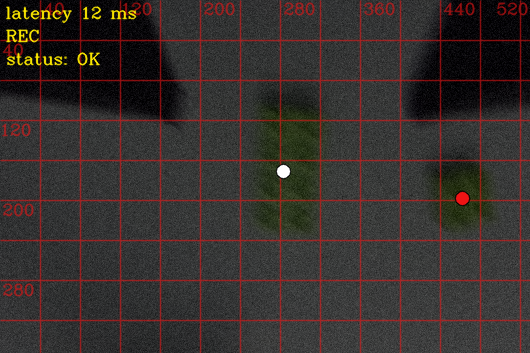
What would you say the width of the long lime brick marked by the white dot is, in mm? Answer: 31 mm
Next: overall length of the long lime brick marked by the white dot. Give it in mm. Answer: 62 mm
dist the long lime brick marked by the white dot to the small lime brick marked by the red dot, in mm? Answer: 101 mm
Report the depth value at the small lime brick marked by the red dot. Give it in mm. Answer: 204 mm
